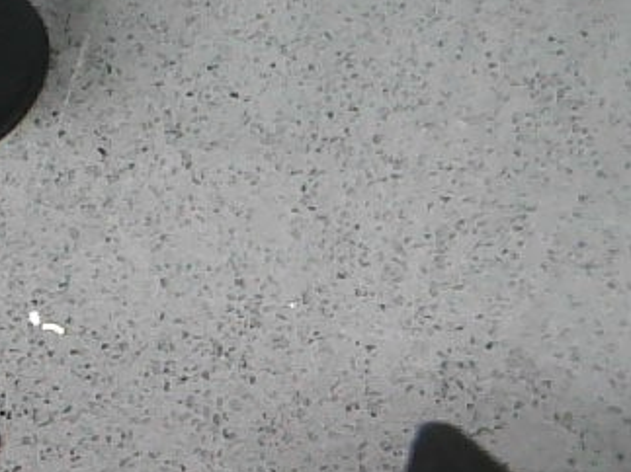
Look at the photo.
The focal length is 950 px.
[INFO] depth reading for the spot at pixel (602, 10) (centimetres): 33.3
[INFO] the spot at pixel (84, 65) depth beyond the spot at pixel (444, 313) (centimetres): 4.5
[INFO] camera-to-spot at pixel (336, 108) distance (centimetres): 32.5
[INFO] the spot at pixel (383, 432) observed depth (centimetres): 28.0
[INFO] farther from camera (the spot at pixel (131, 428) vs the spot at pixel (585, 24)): spot at pixel (585, 24)
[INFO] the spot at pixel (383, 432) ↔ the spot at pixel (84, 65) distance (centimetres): 16.7
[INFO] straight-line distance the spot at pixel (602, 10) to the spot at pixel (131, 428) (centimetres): 20.6
